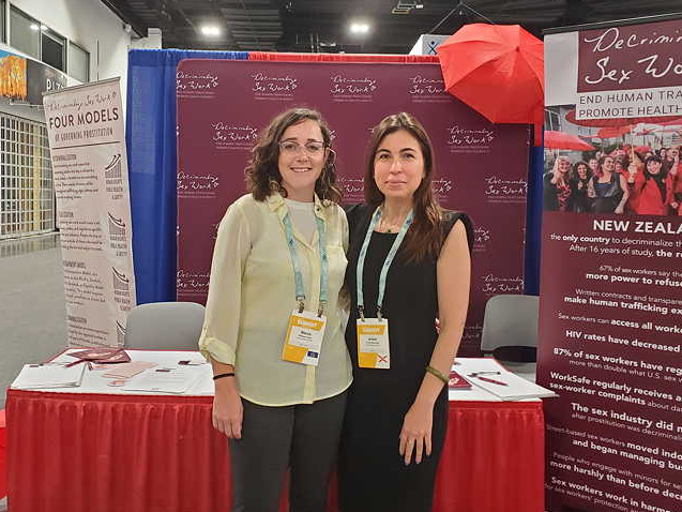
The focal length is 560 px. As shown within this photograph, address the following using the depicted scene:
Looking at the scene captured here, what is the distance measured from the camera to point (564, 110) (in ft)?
6.86

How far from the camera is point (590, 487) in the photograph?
2140 millimetres

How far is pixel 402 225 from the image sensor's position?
1.51m

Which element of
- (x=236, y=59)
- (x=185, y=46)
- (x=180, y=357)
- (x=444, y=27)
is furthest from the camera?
(x=185, y=46)

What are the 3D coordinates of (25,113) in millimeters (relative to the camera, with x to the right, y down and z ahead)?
(-6764, -3060, 11642)

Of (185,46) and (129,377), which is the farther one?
(185,46)

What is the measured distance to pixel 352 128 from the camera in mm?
3965

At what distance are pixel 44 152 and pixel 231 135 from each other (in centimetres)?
1087

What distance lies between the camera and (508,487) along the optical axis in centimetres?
192

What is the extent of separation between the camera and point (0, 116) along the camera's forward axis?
35.5 feet

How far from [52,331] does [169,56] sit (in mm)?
2939

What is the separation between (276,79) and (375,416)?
297 centimetres

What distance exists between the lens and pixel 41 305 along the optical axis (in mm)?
6226

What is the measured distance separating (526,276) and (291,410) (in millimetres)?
3244

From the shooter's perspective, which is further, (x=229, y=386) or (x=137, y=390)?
(x=137, y=390)

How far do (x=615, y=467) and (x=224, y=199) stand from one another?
2.85m

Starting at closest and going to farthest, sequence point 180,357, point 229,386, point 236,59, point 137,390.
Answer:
point 229,386 → point 137,390 → point 180,357 → point 236,59

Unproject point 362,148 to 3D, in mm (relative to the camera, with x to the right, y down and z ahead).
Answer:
(149, -762, 3969)

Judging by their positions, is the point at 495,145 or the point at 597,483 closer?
the point at 597,483

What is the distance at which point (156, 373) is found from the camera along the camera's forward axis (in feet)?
6.93

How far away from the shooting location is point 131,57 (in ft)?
13.1

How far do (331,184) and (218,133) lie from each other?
2564 millimetres

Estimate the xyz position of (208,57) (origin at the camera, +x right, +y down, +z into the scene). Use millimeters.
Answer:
(-953, -1425, 3953)
